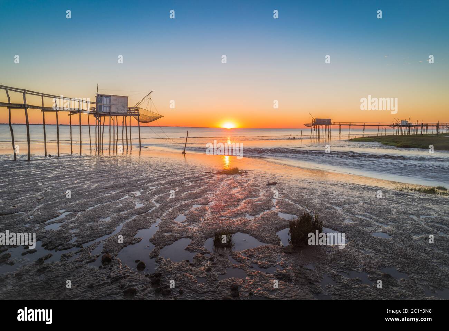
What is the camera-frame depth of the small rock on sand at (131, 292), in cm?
398.4
